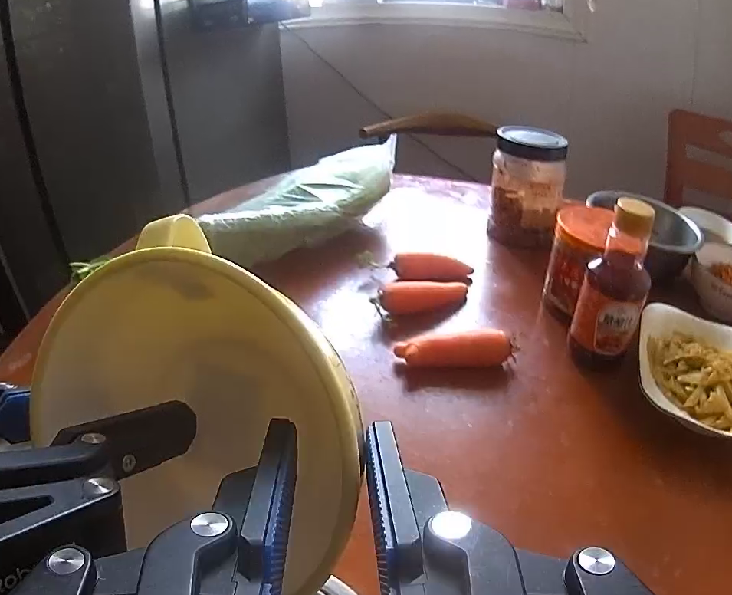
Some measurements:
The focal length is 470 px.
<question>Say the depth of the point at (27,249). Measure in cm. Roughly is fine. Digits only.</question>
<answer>128</answer>
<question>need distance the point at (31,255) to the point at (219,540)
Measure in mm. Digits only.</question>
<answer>1636</answer>
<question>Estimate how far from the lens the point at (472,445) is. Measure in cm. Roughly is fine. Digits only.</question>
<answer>34</answer>
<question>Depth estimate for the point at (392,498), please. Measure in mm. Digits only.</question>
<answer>86</answer>
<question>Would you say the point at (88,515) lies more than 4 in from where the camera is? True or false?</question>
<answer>False.</answer>
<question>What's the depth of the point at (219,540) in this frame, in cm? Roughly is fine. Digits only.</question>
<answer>7</answer>
